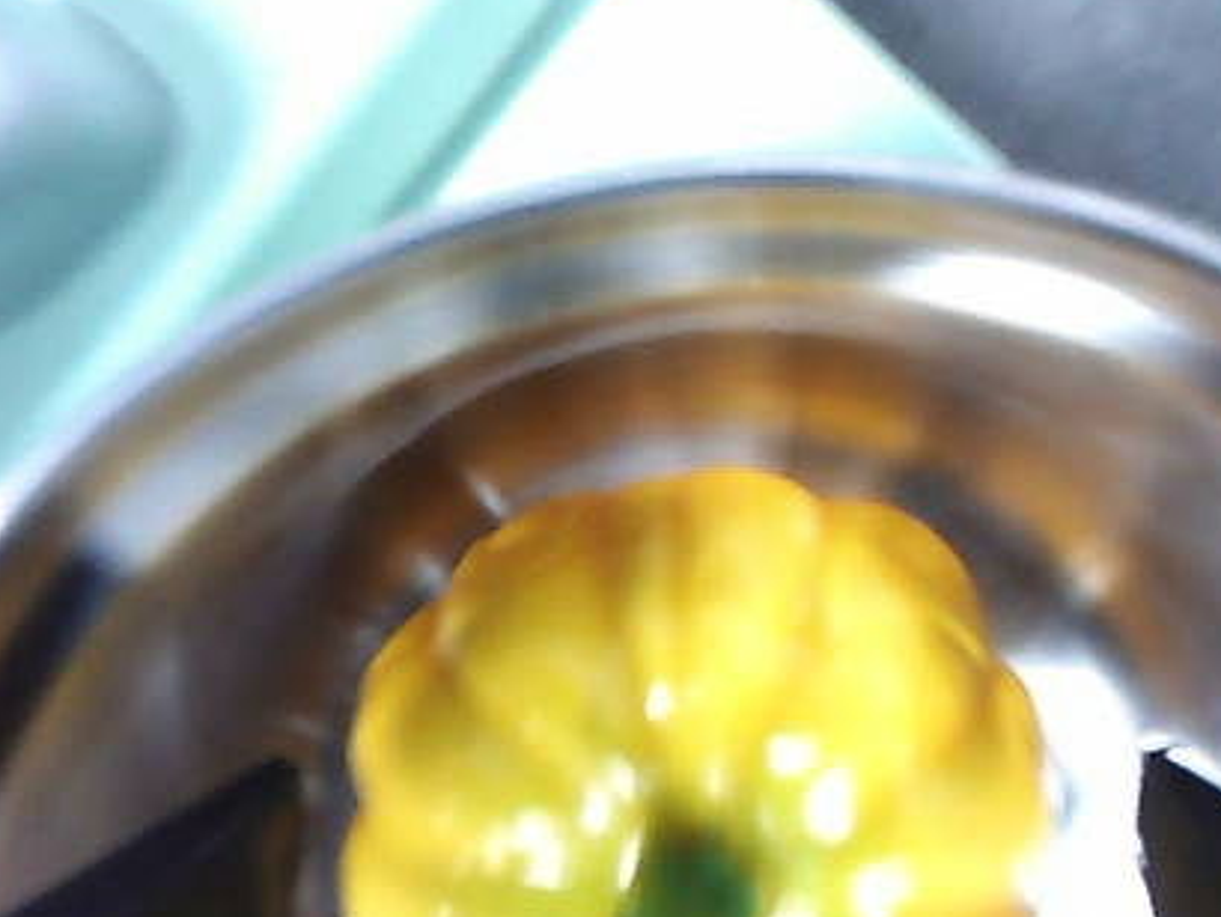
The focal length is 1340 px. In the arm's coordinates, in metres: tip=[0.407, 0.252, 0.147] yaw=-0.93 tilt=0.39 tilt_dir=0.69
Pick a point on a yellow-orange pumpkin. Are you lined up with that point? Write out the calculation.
Yellow-orange pumpkin: at (692, 811)
Spot straight below the gripper: (725, 786)
Offset right in the image ≈ -0.003 m
Offset up in the image ≈ -0.003 m
Image right, in the arm's axes = (cos(yaw), sin(yaw)) = (cos(-0.93), sin(-0.93)) = (0.598, -0.802)
Image up, in the arm's axes = (-sin(yaw), cos(yaw)) = (0.802, 0.598)
Move = offset right × image right + offset up × image up = -0.003 × (0.598, -0.802) + (-0.003) × (0.802, 0.598) = (-0.004, 0.001) m
Target = tip + move = (0.407, 0.252) + (-0.004, 0.001) = (0.403, 0.253) m
Length of the move = √((-0.004)² + 0.001²) = 0.004 m
Lined up (within 0.02 m)? 0.004 < 0.02, so yes
